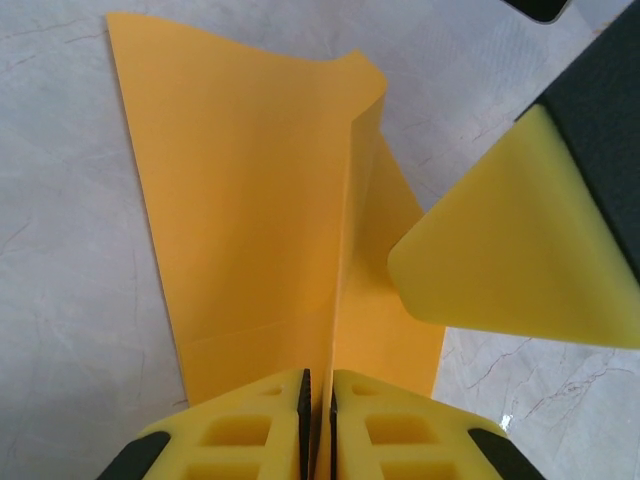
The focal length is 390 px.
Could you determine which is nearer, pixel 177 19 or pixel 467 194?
pixel 467 194

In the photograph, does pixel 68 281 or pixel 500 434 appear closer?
pixel 500 434

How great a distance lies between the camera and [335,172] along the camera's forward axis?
138 millimetres

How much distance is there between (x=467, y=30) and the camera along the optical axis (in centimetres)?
25.4

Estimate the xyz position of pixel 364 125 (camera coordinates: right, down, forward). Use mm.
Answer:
(20, -46, 157)

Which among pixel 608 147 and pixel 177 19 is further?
pixel 177 19

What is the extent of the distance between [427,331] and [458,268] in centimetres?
7.6

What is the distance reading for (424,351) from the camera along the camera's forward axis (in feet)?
0.44

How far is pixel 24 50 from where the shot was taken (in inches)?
3.81

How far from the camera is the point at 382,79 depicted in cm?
17.8

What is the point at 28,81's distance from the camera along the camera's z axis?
3.73 inches

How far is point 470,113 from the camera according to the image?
0.21m

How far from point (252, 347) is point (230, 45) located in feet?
0.33

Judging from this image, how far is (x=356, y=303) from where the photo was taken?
0.408 ft

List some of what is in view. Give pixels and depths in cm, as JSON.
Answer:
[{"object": "paper", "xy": [250, 200], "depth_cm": 11.5}]

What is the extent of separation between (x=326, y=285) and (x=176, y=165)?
0.180 feet

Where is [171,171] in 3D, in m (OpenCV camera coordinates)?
(-0.038, -0.019, 0.106)

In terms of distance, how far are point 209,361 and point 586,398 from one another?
179 millimetres
